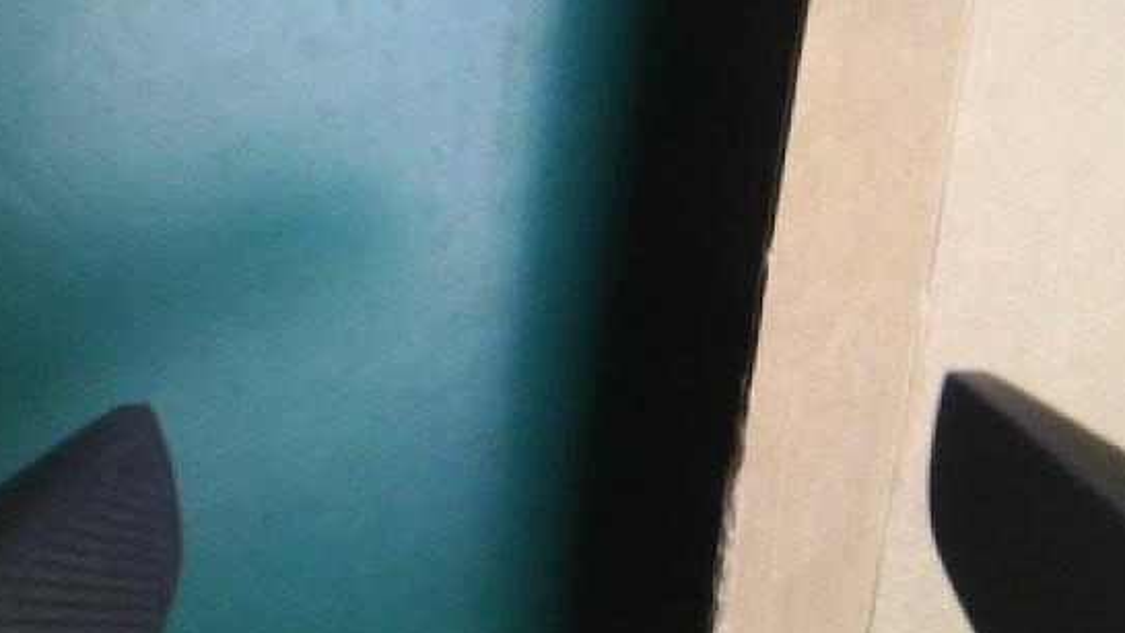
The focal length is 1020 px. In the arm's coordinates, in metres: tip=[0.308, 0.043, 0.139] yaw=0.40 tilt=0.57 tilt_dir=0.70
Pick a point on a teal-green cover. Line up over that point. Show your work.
Teal-green cover: pixel (254, 31)
Spot straight below the gripper: (332, 310)
Offset right in the image: about -0.009 m
Offset up in the image: about 0.049 m
Image right, in the arm's axes = (cos(yaw), sin(yaw)) = (cos(0.40), sin(0.40)) = (0.921, 0.389)
Image up, in the arm's axes = (-sin(yaw), cos(yaw)) = (-0.389, 0.921)
Move = offset right * image right + offset up * image up = -0.009 * (0.921, 0.389) + 0.049 * (-0.389, 0.921) = (-0.027, 0.042) m
Goal = tip + move = (0.308, 0.043) + (-0.027, 0.042) = (0.281, 0.085) m
Distance to move = sqrt((-0.027)^2 + 0.042^2) = 0.050 m
Lined up already (within 0.02 m)? 0.050 >= 0.02, so no
